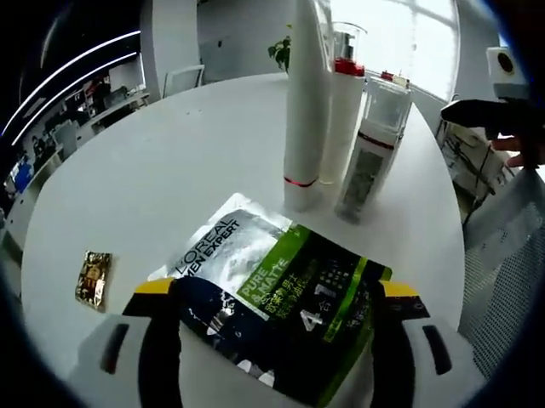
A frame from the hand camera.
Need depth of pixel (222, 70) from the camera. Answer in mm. roughly 2419 mm
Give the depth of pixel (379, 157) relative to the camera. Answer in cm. roughly 10.5 cm
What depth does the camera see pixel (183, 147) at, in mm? roughly 264 mm
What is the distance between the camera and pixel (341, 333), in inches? roughly 3.6 in
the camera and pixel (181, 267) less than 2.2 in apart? no
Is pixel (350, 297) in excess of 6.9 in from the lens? no
